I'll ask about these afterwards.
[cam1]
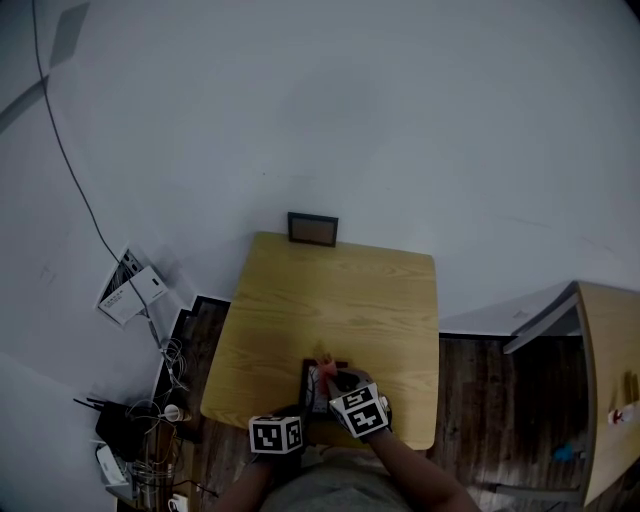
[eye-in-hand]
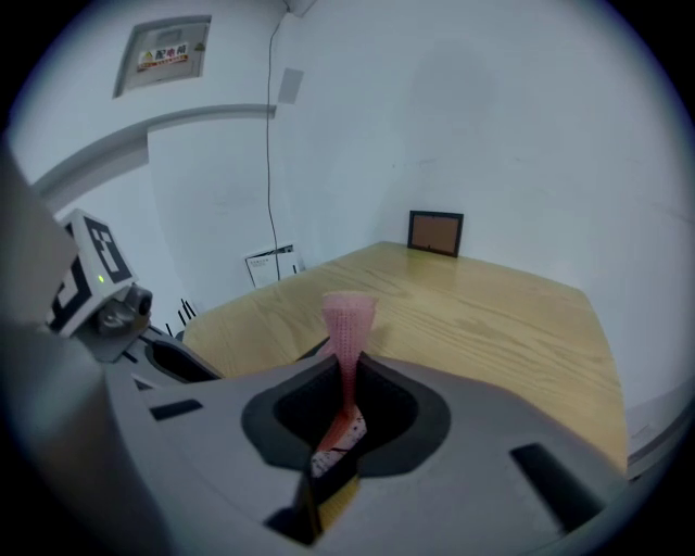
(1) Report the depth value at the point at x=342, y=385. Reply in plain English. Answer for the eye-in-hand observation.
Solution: The point at x=342, y=385 is at a depth of 9.4 centimetres.
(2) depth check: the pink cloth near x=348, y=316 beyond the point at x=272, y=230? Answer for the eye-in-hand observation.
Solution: no
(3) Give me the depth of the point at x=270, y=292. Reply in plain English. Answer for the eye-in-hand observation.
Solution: The camera sees the point at x=270, y=292 at a depth of 32.3 centimetres.
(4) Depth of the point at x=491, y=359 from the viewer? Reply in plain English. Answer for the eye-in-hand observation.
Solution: Seen from the camera, the point at x=491, y=359 lies at a depth of 13.5 centimetres.
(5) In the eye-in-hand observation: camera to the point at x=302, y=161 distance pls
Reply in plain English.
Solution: Along the camera's viewing axis, the point at x=302, y=161 is 73.5 centimetres out.
